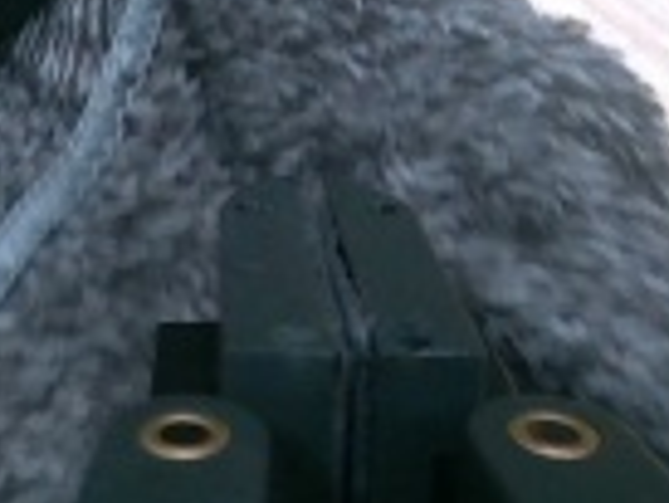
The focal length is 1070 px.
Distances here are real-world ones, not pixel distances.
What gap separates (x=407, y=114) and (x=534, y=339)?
1.62 inches

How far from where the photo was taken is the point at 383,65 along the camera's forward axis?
0.157 m

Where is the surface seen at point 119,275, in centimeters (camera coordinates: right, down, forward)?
(-2.9, 0.3, 14.2)

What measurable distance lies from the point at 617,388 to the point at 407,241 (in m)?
0.042

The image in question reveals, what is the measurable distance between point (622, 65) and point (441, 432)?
11.3 cm

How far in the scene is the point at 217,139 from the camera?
0.152m

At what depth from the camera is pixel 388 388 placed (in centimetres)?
7.5

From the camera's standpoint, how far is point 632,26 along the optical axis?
0.625 ft

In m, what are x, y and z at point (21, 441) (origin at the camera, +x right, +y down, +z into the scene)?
(-0.040, 0.024, 0.132)

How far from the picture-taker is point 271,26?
0.157 meters

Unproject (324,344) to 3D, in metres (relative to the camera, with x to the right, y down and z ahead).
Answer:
(-0.001, 0.006, 0.075)

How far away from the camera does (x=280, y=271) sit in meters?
0.085

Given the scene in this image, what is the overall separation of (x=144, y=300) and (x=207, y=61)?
1.52 inches

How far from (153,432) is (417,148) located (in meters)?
0.088

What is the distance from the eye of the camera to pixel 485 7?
168 mm

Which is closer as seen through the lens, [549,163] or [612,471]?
[612,471]

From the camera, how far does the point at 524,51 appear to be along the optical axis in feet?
0.533

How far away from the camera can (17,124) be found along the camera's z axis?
0.512 feet
